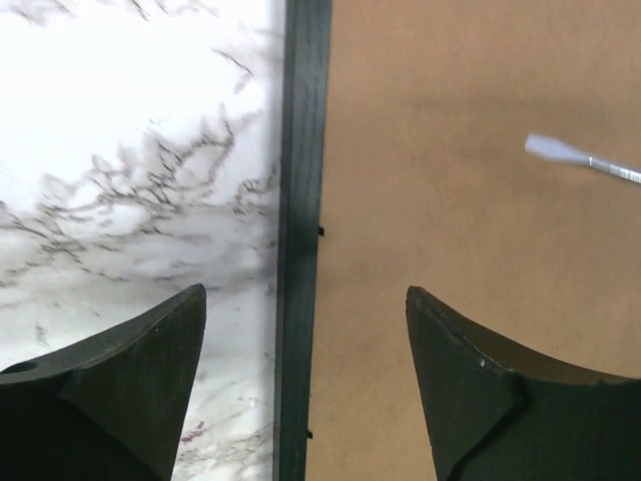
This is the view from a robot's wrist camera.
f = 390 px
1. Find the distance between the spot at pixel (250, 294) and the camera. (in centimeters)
19.1 centimeters
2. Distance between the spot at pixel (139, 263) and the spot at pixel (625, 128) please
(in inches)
11.0 inches
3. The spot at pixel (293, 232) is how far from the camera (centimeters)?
17.7 centimeters
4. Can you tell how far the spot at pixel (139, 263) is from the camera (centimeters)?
16.9 centimeters
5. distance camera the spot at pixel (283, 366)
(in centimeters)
19.4 centimeters
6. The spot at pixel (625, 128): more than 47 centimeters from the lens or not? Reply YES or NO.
NO
